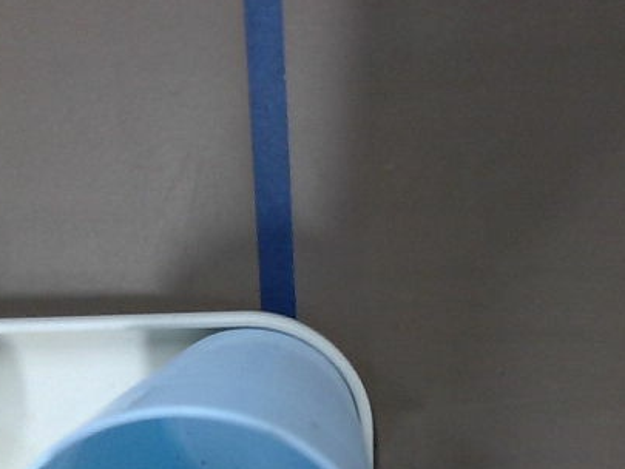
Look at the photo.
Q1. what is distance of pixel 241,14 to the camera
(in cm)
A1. about 19.0 cm

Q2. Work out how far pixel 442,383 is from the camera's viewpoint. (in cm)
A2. about 21.0 cm

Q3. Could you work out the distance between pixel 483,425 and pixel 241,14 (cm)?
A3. about 13.6 cm

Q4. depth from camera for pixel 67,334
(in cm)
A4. about 20.3 cm

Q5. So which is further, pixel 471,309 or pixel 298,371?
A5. pixel 471,309

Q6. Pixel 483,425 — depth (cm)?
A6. about 21.2 cm

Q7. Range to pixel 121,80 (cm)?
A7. about 19.3 cm

